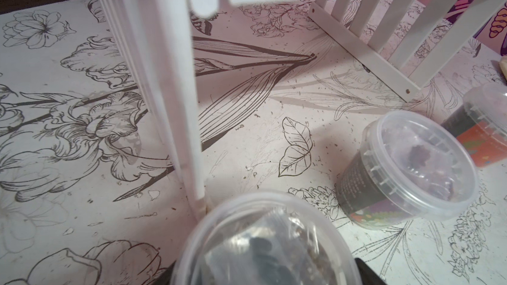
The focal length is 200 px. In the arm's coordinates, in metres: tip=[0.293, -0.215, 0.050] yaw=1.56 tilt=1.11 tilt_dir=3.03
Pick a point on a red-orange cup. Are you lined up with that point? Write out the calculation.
Red-orange cup: at (504, 125)
Where the gripper would land if lowered straight down: (258, 279)
Gap right in the picture: about 0.191 m
Gap up in the picture: about 0.098 m
Picture right, in the arm's axes = (cos(yaw), sin(yaw)) = (cos(1.56), sin(1.56)) = (0.011, 1.000)
Picture up, in the arm's axes = (-sin(yaw), cos(yaw)) = (-1.000, 0.011)
Move = gap right * picture right + gap up * picture up = 0.191 * (0.011, 1.000) + 0.098 * (-1.000, 0.011) = (-0.096, 0.192) m
New position = tip + move = (0.293, -0.215) + (-0.096, 0.192) = (0.197, -0.023) m
Distance to move = sqrt((-0.096)^2 + 0.192^2) = 0.215 m
Lined up (within 0.02 m)? 0.215 >= 0.02, so no
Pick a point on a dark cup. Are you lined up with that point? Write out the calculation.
Dark cup: at (407, 169)
Where the gripper would land if lowered straight down: (258, 279)
Gap right in the picture: about 0.079 m
Gap up in the picture: about 0.048 m
Picture right, in the arm's axes = (cos(yaw), sin(yaw)) = (cos(1.56), sin(1.56)) = (0.011, 1.000)
Picture up, in the arm's axes = (-sin(yaw), cos(yaw)) = (-1.000, 0.011)
Move = gap right * picture right + gap up * picture up = 0.079 * (0.011, 1.000) + 0.048 * (-1.000, 0.011) = (-0.047, 0.080) m
New position = tip + move = (0.293, -0.215) + (-0.047, 0.080) = (0.246, -0.135) m
Distance to move = sqrt((-0.047)^2 + 0.080^2) = 0.093 m
Lined up (within 0.02 m)? 0.093 >= 0.02, so no
